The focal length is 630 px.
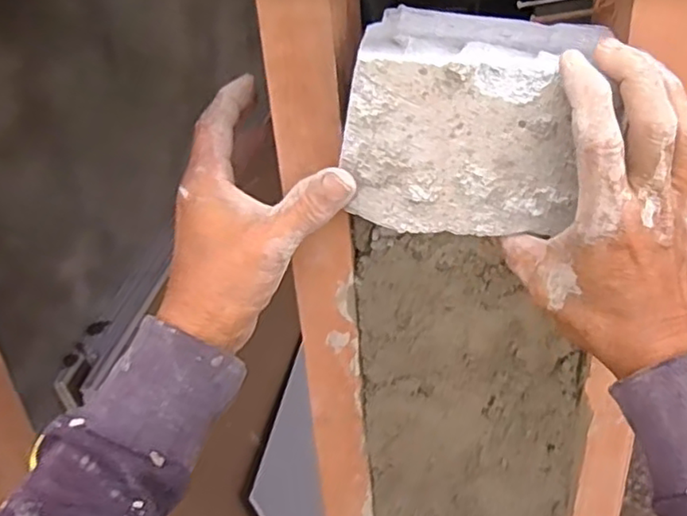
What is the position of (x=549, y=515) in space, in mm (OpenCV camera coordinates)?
(186, 223, 565)

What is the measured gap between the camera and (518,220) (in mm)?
355

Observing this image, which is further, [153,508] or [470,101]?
[153,508]

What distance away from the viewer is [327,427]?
53.0 cm

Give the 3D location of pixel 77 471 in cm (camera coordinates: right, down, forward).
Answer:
(-12.0, 9.8, 35.4)

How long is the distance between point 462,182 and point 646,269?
10.9cm

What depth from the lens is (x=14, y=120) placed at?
0.972m

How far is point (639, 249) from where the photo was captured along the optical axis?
296 mm

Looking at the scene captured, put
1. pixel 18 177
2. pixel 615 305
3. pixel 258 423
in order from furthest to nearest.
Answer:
pixel 258 423, pixel 18 177, pixel 615 305

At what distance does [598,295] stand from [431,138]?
121 millimetres

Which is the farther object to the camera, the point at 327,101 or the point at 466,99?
the point at 327,101

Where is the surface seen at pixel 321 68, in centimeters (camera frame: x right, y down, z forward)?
(-1.0, -11.0, 36.4)

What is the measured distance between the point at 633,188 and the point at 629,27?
0.324 ft

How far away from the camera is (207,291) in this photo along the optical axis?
37.1 centimetres

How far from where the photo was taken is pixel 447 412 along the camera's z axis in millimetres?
504

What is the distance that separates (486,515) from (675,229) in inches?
14.23

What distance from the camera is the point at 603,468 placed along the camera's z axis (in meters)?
0.526

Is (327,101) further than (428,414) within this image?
No

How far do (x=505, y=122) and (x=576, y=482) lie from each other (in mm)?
357

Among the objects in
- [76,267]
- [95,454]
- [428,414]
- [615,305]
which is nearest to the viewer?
[615,305]

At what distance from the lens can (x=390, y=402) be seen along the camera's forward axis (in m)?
0.507

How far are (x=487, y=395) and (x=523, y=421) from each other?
1.63 inches

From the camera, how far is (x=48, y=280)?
105.9 centimetres
